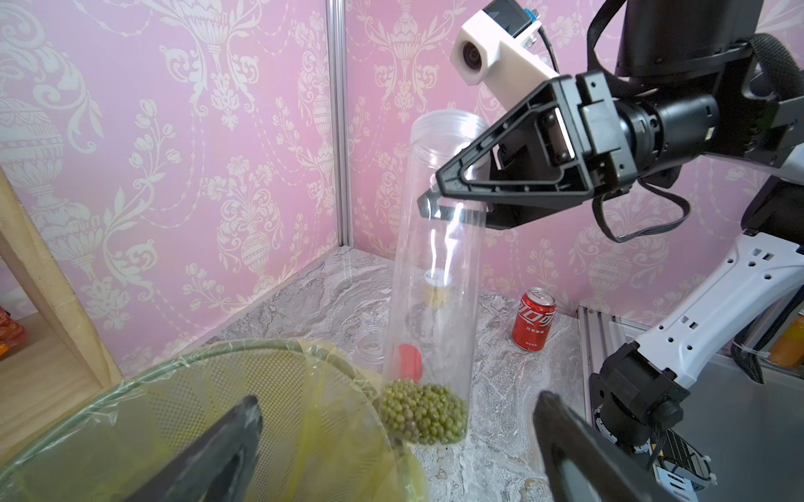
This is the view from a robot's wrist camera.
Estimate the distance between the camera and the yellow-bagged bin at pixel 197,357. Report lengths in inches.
It's 8.9 in away.
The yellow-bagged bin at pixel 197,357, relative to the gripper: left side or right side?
From what I can see, left.
